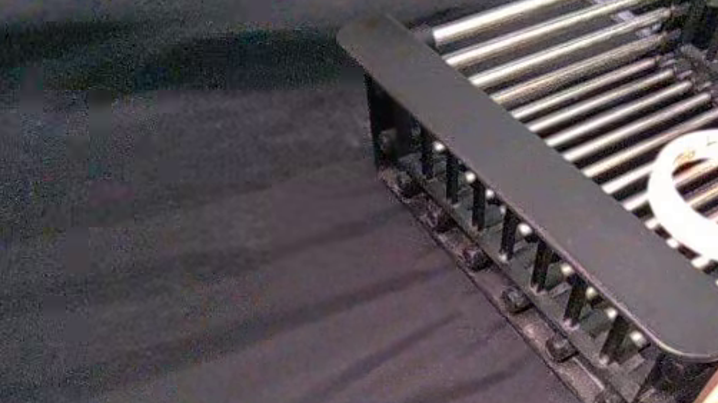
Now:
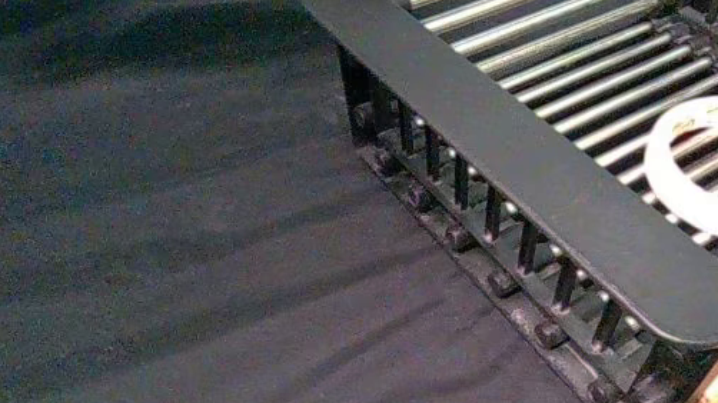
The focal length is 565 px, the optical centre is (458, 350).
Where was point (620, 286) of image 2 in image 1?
[627, 304]
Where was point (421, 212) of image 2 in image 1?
[438, 232]
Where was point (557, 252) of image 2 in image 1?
[567, 271]
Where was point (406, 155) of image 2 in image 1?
[426, 178]
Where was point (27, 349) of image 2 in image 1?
[71, 353]
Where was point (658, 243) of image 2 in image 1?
[660, 266]
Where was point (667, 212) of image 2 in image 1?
[668, 237]
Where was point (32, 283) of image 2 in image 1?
[74, 291]
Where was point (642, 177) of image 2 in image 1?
[646, 204]
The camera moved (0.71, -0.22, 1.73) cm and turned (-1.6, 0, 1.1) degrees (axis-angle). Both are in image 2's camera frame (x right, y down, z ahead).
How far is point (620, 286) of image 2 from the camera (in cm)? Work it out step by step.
Match in image 1: (627, 304)
Lens distortion: small
Without the rotation = (627, 304) rotated by (1.6, 0, -1.1) degrees = (626, 285)
Shift in x = 626 - 620 = 6 px, too small to triangulate
Depth by eye: about 14.3 cm
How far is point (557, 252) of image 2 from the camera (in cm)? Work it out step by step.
Match in image 1: (567, 271)
Lens distortion: small
Without the rotation = (567, 271) rotated by (1.6, 0, -1.1) degrees = (566, 253)
Shift in x = 566 - 557 = 9 px, too small to triangulate
Depth by eye: about 24.2 cm
